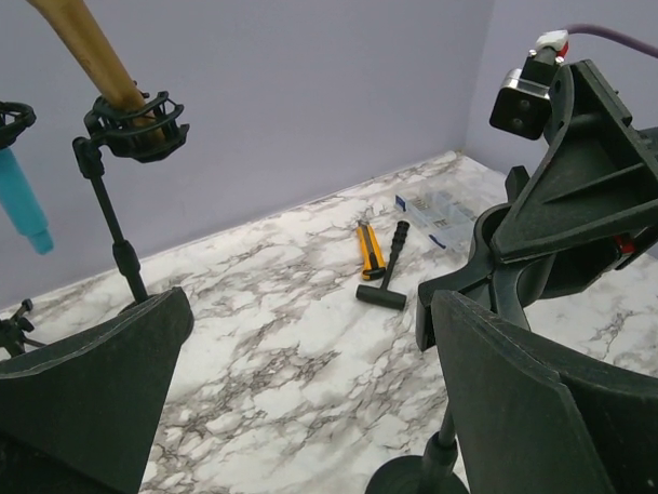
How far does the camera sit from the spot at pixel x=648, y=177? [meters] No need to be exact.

Looks like 0.20 meters.

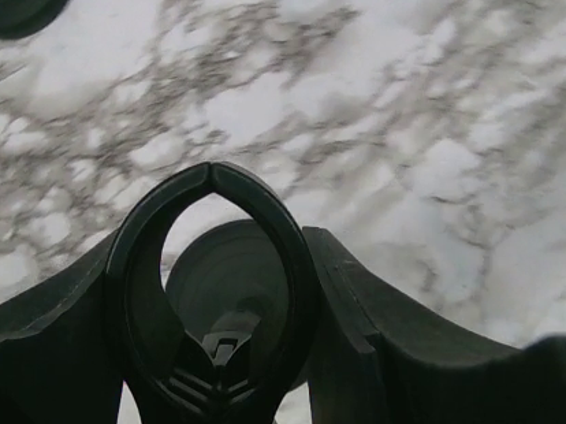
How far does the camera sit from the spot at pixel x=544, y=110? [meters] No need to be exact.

Looks like 0.34 meters.

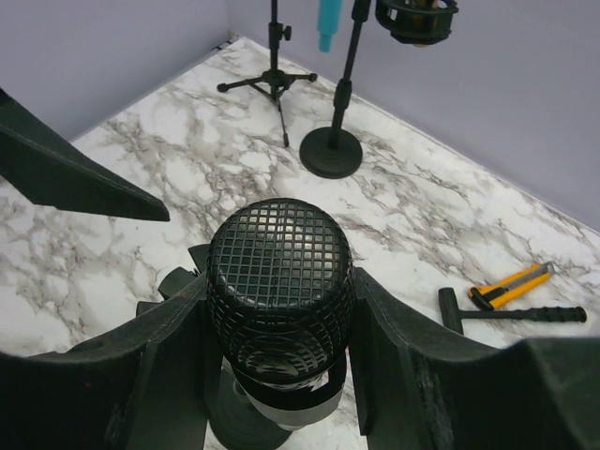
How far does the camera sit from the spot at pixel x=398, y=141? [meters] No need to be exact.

Looks like 0.67 meters.

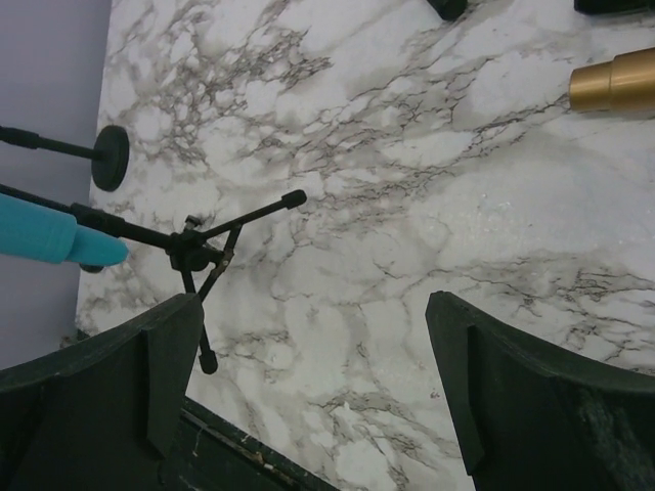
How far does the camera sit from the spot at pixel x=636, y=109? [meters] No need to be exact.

Looks like 0.22 meters.

